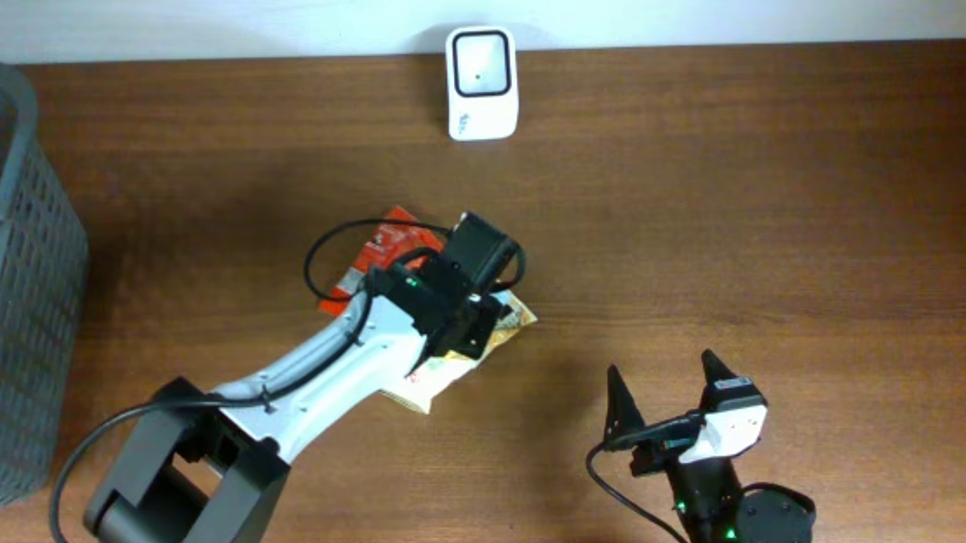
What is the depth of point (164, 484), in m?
0.489
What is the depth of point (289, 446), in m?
0.475
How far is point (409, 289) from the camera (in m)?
0.623
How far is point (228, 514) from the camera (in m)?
0.449
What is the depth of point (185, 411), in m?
0.461
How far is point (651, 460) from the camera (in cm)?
70.0
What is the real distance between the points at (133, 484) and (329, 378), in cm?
13.6
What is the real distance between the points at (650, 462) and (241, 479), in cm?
40.4
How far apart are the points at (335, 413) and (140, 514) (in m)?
0.138
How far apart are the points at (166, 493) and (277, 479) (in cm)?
8.5
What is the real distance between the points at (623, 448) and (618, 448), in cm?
0.7
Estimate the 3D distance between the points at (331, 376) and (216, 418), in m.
0.084
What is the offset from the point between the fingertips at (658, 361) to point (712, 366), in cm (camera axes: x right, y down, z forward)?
5.0, 0.5, -0.6
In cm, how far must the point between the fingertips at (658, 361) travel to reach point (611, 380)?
5.3
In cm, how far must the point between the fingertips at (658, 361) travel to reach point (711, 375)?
5.3
